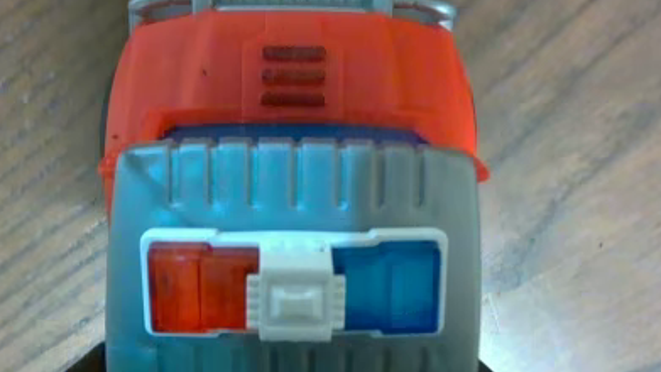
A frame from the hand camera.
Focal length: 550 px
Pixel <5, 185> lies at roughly 11.8 centimeters from the camera.
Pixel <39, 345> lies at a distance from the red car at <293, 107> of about 9.9 centimeters.
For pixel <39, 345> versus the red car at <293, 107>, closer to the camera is the red car at <293, 107>.
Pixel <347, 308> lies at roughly 6.9 centimeters from the camera.
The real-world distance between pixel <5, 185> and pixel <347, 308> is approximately 9.1 centimeters.
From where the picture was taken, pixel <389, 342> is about 7.0 centimeters away.
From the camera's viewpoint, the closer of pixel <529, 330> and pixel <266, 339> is pixel <266, 339>.
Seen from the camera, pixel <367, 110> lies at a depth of 7.5 centimeters.
